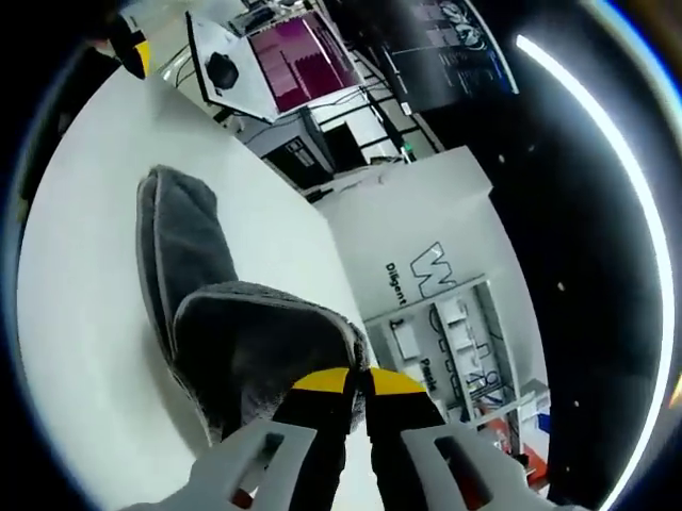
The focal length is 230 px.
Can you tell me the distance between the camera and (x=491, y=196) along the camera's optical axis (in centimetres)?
260.4

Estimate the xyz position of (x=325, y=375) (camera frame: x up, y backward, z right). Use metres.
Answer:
(-0.049, -0.091, -0.013)

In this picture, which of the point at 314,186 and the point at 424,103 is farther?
the point at 314,186

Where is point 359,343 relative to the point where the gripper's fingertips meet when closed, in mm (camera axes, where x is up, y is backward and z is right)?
(15, 15, -9)

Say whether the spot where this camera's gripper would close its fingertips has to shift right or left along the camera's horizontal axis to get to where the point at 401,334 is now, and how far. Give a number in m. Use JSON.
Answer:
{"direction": "right", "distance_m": 0.499}

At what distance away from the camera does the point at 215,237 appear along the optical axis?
0.297m

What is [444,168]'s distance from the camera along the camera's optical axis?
2.583 metres

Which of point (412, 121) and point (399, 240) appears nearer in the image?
point (399, 240)

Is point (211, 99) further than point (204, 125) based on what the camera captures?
No

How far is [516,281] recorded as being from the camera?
2415mm

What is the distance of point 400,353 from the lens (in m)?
2.249

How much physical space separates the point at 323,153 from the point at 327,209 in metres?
0.838

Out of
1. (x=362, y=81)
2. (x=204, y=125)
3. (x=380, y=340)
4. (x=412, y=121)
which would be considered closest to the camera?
(x=204, y=125)

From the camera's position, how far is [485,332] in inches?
95.09

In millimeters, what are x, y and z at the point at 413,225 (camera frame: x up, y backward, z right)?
(506, -2730, 745)

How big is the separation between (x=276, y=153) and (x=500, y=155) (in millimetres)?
2563

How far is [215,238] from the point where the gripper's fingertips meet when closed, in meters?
0.296

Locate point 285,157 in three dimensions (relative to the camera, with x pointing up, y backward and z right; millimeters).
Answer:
(1141, -2095, -728)

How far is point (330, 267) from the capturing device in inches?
37.49

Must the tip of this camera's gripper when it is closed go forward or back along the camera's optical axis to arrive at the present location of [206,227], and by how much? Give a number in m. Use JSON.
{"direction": "forward", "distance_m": 0.155}

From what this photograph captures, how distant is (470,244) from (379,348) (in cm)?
173.8

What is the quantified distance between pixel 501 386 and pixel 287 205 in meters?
3.227

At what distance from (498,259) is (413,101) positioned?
2.744 m

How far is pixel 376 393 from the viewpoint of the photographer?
81 millimetres

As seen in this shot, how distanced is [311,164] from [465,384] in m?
2.908

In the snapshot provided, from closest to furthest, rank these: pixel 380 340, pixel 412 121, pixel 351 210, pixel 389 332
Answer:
1. pixel 389 332
2. pixel 380 340
3. pixel 351 210
4. pixel 412 121

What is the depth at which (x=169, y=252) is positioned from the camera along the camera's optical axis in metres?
0.217
